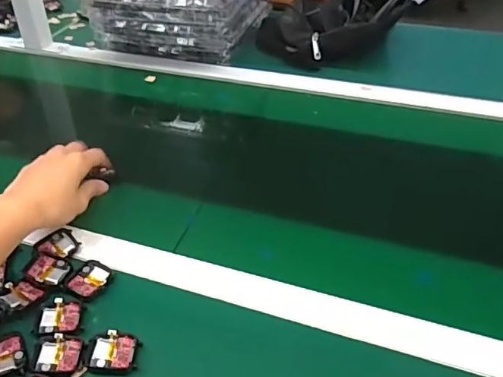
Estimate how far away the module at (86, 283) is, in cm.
50.1
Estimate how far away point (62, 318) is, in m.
0.466
